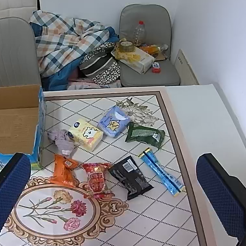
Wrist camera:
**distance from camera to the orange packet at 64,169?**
54.7 centimetres

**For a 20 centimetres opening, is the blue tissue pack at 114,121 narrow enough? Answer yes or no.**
Yes

